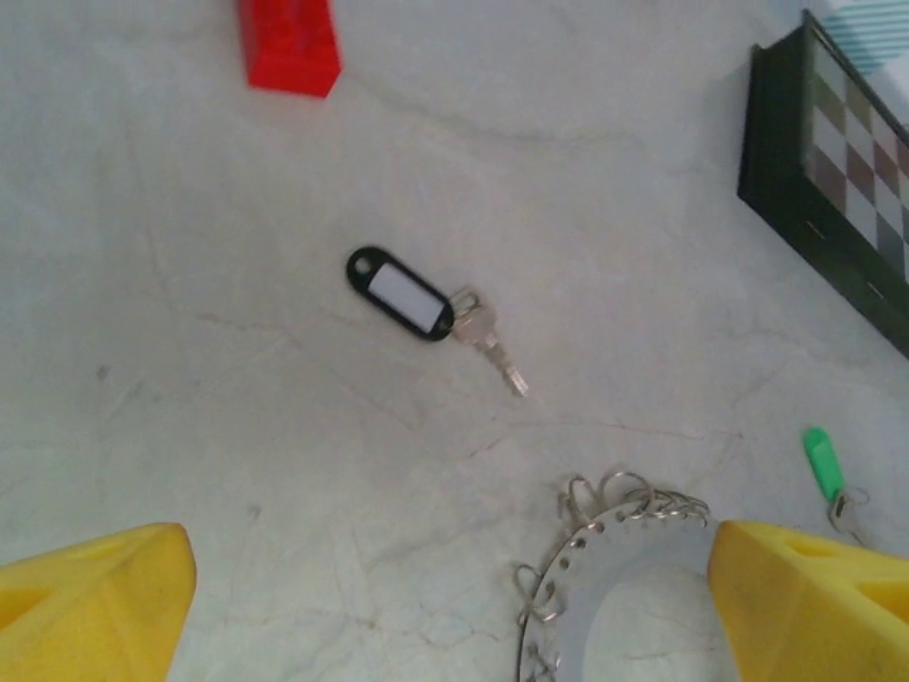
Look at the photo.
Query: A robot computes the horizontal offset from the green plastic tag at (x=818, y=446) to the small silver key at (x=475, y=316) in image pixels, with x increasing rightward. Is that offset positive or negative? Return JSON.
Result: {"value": "negative"}
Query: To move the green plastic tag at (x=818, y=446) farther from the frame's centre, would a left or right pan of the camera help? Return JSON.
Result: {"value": "left"}
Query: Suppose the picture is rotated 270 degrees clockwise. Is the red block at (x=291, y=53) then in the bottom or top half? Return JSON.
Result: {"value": "bottom"}
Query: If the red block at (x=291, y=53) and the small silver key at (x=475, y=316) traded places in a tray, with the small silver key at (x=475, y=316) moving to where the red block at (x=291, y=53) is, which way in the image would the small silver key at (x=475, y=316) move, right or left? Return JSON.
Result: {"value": "left"}
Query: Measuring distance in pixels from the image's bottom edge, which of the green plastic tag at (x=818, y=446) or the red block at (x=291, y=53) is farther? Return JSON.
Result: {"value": "the red block"}
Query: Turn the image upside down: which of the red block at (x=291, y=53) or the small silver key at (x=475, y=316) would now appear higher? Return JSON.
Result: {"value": "the small silver key"}
